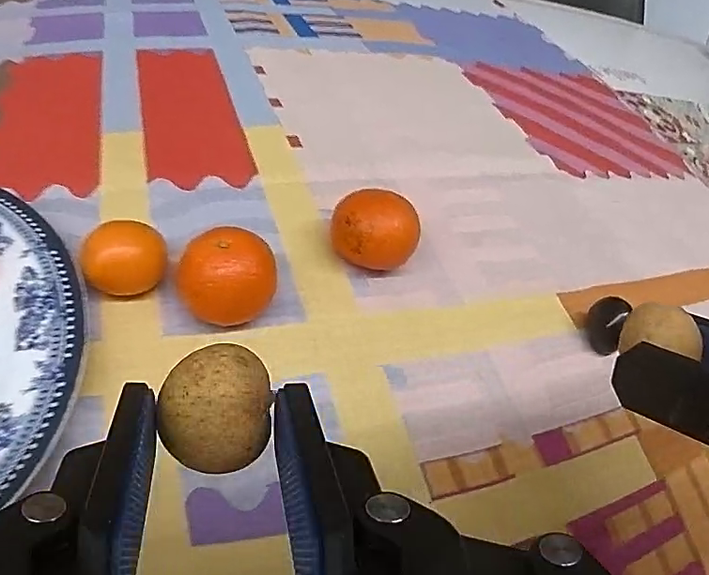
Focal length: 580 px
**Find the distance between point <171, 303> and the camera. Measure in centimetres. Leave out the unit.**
23.1

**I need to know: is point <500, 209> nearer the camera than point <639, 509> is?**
no

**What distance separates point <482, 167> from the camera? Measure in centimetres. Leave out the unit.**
36.5

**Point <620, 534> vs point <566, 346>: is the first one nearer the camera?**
yes

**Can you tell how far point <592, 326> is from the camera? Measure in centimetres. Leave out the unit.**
27.0

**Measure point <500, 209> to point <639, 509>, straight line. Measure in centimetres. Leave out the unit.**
18.9

